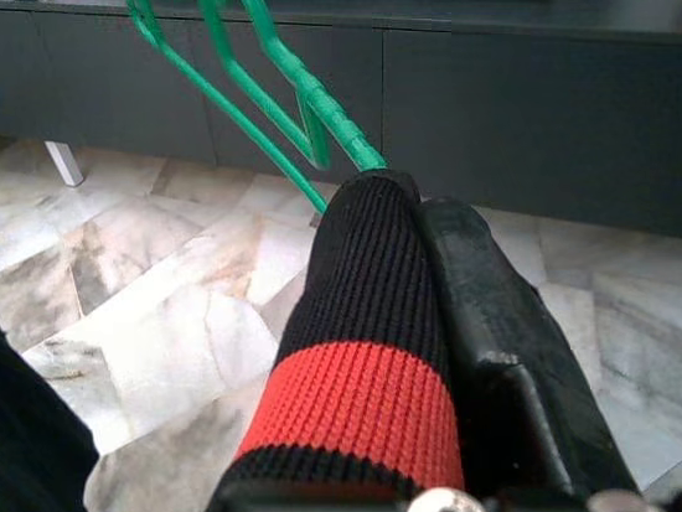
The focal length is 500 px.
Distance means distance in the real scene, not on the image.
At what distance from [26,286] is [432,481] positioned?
52.41 inches

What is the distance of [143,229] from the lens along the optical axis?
1.30 m

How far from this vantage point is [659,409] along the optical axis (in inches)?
33.81

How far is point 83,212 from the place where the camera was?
1.37 meters

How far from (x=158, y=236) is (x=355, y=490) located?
1307 millimetres

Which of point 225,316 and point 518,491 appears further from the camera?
point 225,316

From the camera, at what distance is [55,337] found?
1.04 metres

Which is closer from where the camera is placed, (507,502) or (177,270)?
(507,502)

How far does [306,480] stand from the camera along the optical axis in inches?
2.59

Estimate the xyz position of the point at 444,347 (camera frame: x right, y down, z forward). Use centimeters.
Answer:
(1.3, 1.2, 6.3)

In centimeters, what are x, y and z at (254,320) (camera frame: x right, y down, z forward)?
(-18.2, 13.7, 105.5)

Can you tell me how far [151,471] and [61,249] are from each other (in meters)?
0.69

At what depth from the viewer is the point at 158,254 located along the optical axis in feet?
4.01

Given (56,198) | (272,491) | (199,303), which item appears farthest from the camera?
(56,198)

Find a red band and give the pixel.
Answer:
(356,406)

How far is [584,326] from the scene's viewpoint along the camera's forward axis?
99.5 cm

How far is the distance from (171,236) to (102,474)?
0.61 meters

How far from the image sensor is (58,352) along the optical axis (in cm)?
101.3
